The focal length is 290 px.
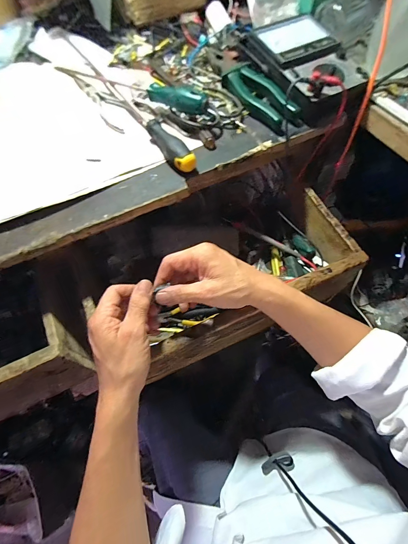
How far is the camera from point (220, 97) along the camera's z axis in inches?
17.99

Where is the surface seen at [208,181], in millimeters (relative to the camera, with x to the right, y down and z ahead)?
(7, -122, 403)

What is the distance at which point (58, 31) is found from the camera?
535 mm

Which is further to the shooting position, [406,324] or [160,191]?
[406,324]

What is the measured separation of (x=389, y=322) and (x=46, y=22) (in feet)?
2.992

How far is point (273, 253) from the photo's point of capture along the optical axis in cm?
51.8

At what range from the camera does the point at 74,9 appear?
23.08 inches

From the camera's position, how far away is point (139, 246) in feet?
1.714

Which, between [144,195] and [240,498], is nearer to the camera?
[144,195]

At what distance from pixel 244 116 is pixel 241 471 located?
56.7cm

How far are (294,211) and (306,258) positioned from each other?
94mm

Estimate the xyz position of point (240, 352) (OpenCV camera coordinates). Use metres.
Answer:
(0.078, 0.173, 0.604)

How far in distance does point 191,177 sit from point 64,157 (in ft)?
0.596

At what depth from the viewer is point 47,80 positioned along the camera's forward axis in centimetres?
49.5

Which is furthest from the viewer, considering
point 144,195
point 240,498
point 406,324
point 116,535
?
point 406,324

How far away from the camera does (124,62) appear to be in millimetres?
509

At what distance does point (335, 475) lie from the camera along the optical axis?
0.429 m

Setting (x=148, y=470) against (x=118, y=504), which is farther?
(x=148, y=470)

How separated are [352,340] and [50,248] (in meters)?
0.377

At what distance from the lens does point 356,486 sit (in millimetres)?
410

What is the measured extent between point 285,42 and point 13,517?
123.2 cm

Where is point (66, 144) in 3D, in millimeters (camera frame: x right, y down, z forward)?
(-195, -180, 428)

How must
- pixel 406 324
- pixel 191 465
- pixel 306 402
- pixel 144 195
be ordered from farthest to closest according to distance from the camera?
pixel 406 324, pixel 306 402, pixel 191 465, pixel 144 195
